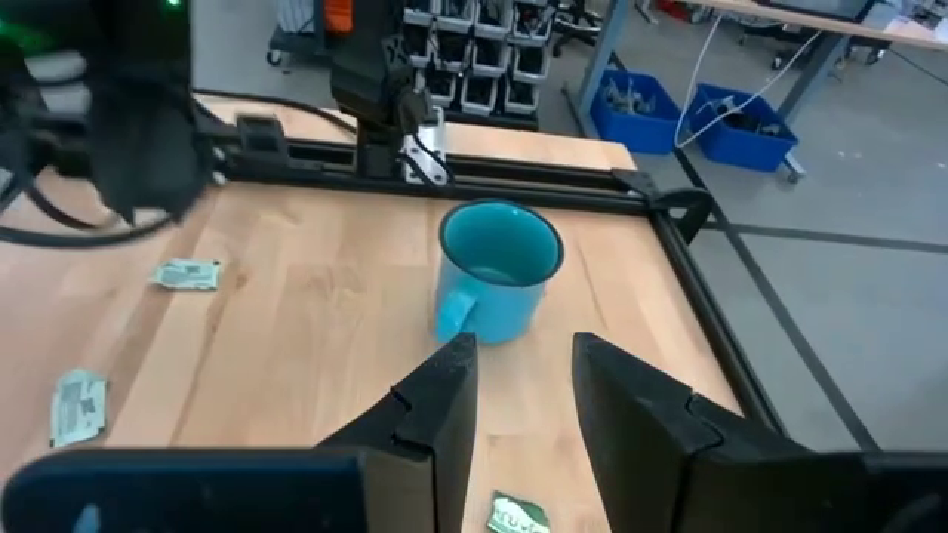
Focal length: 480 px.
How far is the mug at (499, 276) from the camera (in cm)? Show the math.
Actual span ≈ 13.3 cm
Opposite edges: (496, 343), (504, 202)
Span in the image = √((504 − 496)² + (343 − 202)²) = 141 px
Distance = focal length × actual span / span in the image = 480 × 13.3 / 141 = 45.3 cm
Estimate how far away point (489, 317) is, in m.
0.415
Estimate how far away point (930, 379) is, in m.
1.786
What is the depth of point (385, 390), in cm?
40.8
